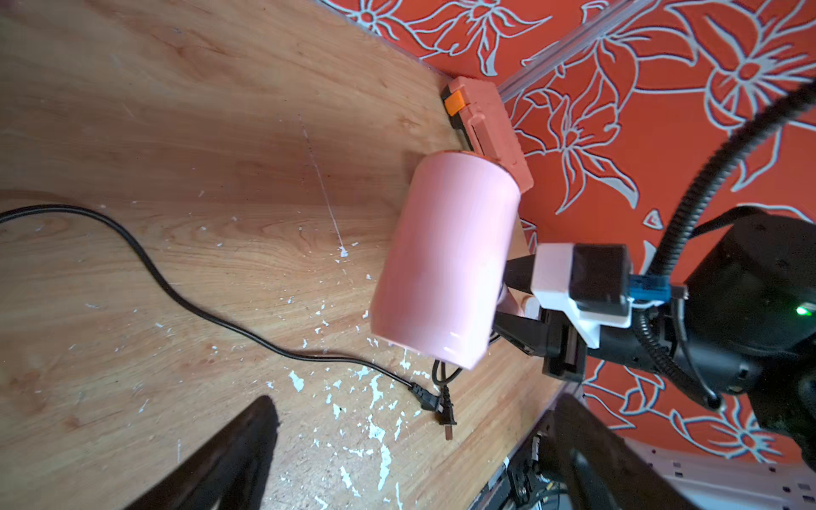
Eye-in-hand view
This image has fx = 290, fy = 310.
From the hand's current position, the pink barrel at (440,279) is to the right.
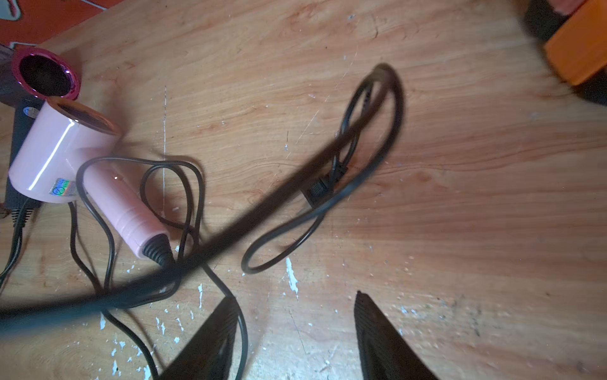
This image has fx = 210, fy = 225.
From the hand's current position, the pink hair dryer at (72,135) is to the left.
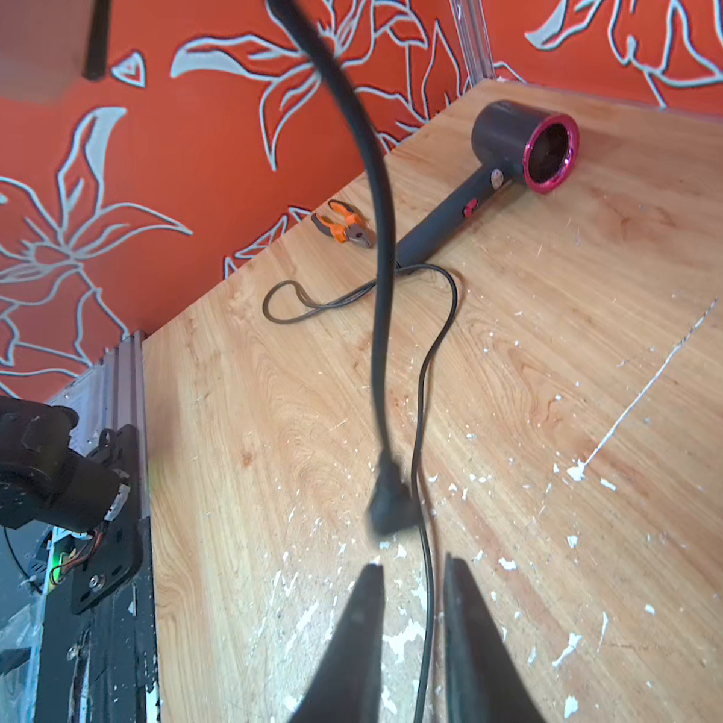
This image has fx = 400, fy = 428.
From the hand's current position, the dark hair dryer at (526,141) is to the right.
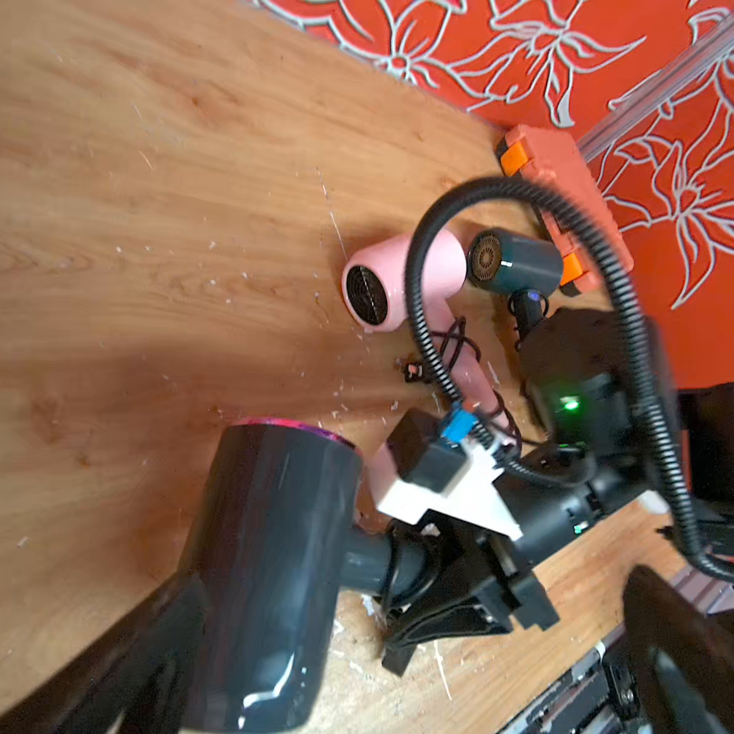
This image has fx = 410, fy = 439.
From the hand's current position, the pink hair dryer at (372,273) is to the left.
